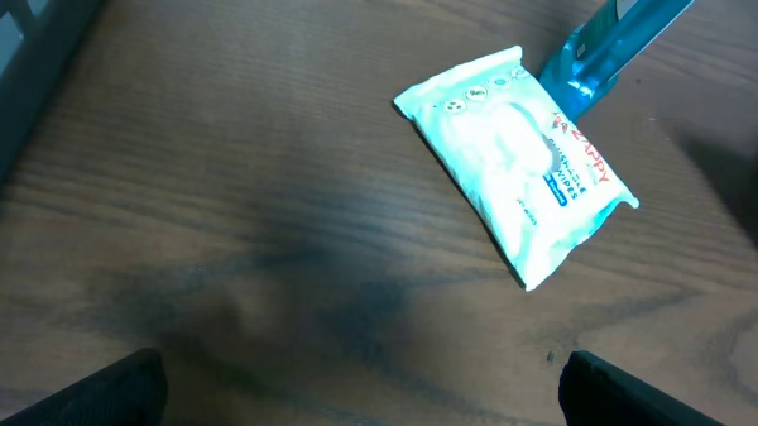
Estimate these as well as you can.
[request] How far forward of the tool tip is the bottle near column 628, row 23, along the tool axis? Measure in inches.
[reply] around 6.6 in
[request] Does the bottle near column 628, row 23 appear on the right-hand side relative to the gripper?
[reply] yes
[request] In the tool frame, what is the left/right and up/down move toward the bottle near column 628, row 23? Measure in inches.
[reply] right by 5.5 in / up by 3.0 in
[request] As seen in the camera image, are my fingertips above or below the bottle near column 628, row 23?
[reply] below
